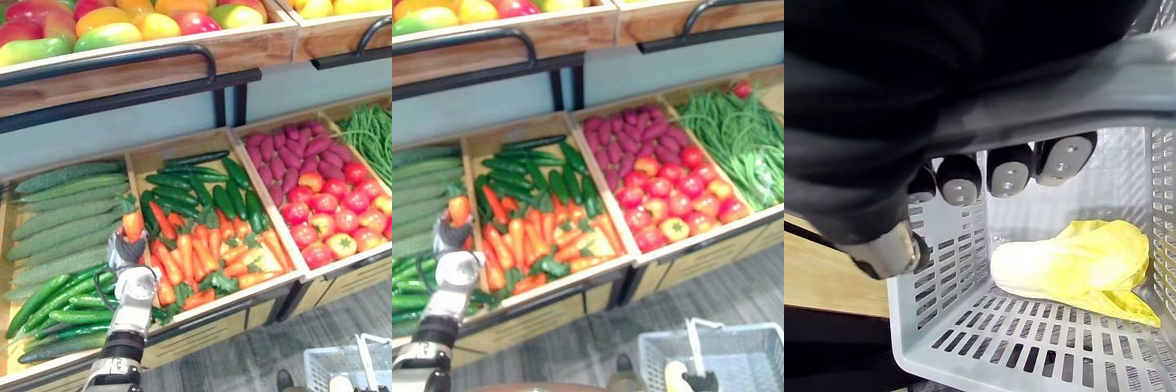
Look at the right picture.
1. Which is at less depth: the spot at pixel (909,330) or the grey basket seen at (941,253)? Answer in JSON.
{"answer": "spot at pixel (909,330)"}
2. If I'm looking through this camera, how far away is the spot at pixel (831,236)? Answer in cm. A rough figure will do. Answer in JSON.
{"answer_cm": 7}
3. How much extra distance from the camera does the yellow cabbage seen at (1078,263) have compared with the spot at pixel (929,362)? Answer in cm. A rough figure will do. Answer in JSON.
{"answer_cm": 7}
4. The grey basket seen at (941,253) from the yellow cabbage seen at (1078,263), distance? Answer in cm. A rough figure will do. Answer in JSON.
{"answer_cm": 16}
5. What's farther from the viewpoint: the spot at pixel (1041,92) or the spot at pixel (895,250)? Answer in JSON.
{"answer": "spot at pixel (895,250)"}
6. How far away from the viewer does the spot at pixel (1133,135) sit? Answer in cm. A rough figure will do. Answer in JSON.
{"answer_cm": 31}
7. Give me the range from the camera to the spot at pixel (1115,109). Answer in cm. A rough figure will do. Answer in JSON.
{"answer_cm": 6}
